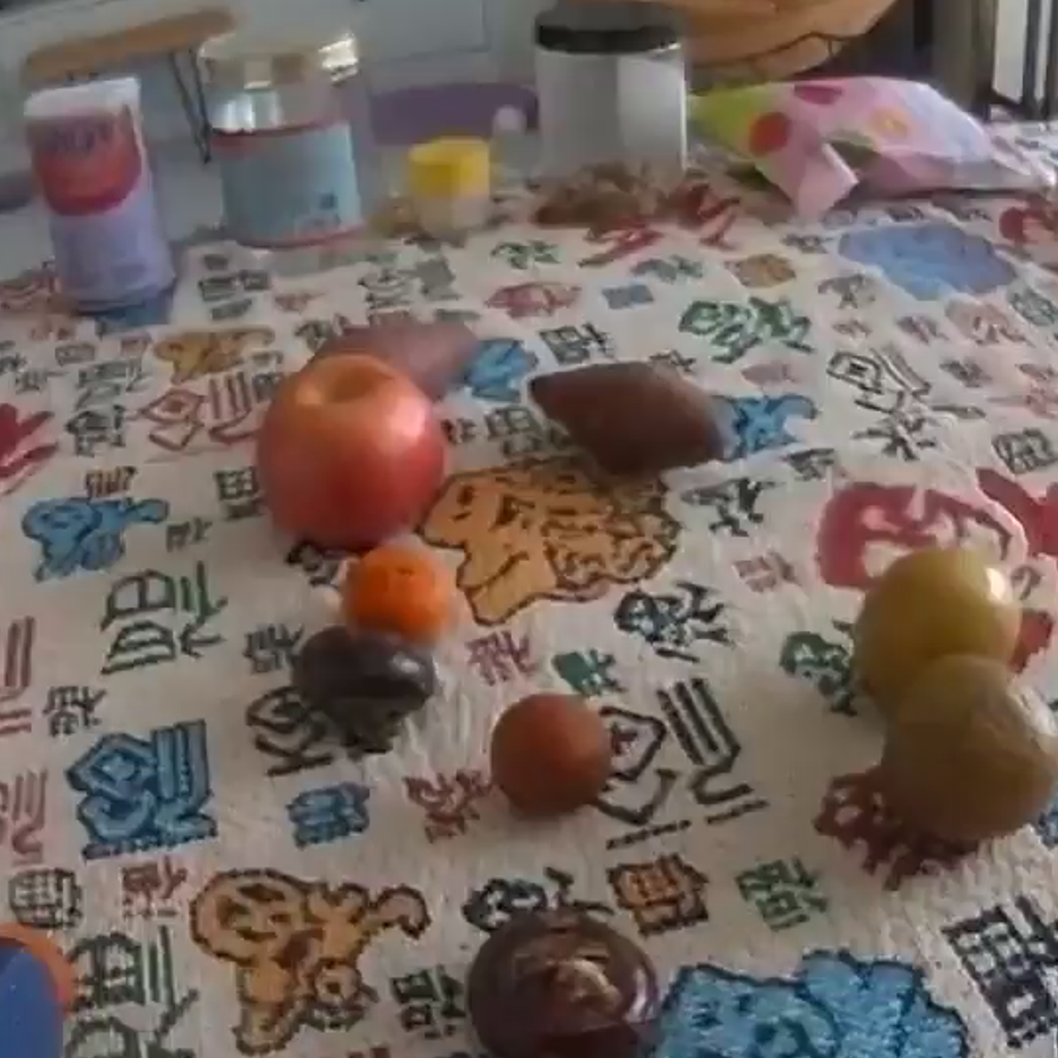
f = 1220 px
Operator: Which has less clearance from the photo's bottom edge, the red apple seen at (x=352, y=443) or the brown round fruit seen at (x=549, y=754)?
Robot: the brown round fruit
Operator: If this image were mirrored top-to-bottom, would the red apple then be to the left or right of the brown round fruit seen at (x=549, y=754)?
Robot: left
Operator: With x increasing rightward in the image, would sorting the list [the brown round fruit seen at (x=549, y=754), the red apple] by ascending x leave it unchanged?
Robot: no
